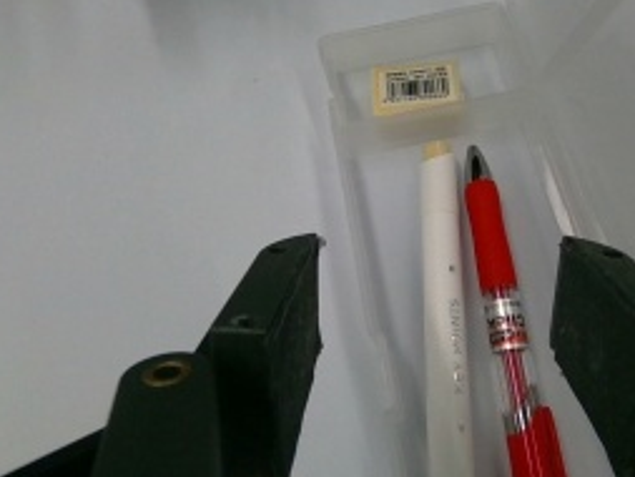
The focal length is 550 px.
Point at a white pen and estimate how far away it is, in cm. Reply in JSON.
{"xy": [442, 300], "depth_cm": 17.0}
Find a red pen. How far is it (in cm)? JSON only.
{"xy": [505, 312], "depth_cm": 16.4}
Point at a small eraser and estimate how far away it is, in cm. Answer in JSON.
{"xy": [417, 86], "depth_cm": 19.8}
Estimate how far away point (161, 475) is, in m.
0.052
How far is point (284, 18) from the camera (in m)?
0.238
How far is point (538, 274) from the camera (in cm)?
18.1
